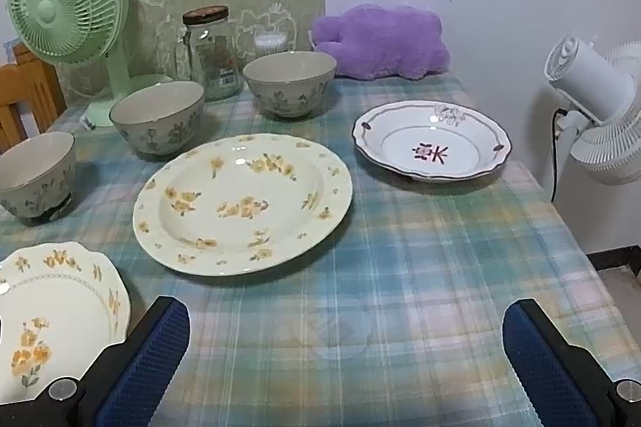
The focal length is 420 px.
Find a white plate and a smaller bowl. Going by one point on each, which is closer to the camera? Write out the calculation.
White plate: pixel (240, 204), depth ≈ 39.8 cm
Smaller bowl: pixel (289, 83), depth ≈ 48.3 cm
Comparison: 39.8 < 48.3
Closer: white plate
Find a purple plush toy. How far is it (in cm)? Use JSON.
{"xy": [372, 40], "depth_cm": 62.8}
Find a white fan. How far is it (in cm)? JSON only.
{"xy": [626, 119], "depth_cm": 58.0}
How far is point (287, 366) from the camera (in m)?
0.26
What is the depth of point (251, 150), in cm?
43.7
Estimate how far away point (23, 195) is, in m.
0.33
